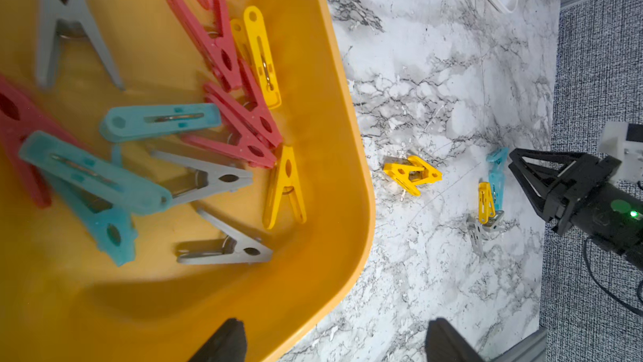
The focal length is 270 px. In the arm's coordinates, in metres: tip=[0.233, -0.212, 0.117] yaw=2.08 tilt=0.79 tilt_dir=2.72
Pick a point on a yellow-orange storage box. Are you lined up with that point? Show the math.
Yellow-orange storage box: at (45, 308)
Where the gripper would land if lowered vertically: (238, 261)
Gap right in the image ≈ -0.082 m
Gap up in the image ≈ 0.002 m
Image right, in the arm's axes = (cos(yaw), sin(yaw)) = (cos(2.08), sin(2.08)) = (-0.487, 0.873)
Image up, in the arm's axes = (-sin(yaw), cos(yaw)) = (-0.873, -0.487)
Move = gap right · image right + gap up · image up = -0.082 · (-0.487, 0.873) + 0.002 · (-0.873, -0.487) = (0.038, -0.073) m
Goal = tip + move = (0.233, -0.212) + (0.038, -0.073) = (0.271, -0.285) m
Distance to move = √(0.038² + (-0.073)²) = 0.082 m
Lined up (within 0.02 m)? 0.082 ≥ 0.02, so no
